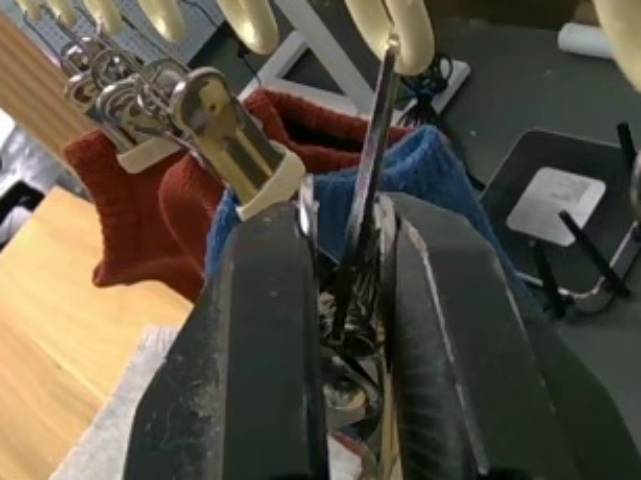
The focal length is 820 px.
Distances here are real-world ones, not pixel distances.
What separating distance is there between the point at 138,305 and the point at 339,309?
1.503 ft

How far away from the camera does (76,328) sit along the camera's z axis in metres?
0.562

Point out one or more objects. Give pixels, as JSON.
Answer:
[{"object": "metal clip", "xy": [366, 161]}]

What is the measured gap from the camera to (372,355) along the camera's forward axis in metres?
0.096

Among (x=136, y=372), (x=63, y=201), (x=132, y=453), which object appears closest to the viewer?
(x=132, y=453)

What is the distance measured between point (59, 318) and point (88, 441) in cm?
12.9

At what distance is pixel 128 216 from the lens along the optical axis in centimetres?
27.5

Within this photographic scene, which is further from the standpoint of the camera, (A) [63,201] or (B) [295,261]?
(A) [63,201]

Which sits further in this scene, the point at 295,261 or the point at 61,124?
the point at 61,124

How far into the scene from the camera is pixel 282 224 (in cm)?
8.7

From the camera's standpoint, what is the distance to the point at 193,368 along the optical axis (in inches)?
2.82

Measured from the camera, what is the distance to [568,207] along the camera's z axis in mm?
1157

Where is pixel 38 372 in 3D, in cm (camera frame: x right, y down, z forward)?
(-19.2, 9.0, 55.9)

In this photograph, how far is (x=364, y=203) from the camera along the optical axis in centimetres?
9.8

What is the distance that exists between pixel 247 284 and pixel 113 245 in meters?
0.219

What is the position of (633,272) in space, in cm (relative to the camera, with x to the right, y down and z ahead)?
(41.3, 4.0, 112.0)

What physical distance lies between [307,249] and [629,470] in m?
0.035

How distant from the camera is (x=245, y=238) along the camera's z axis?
0.276 ft
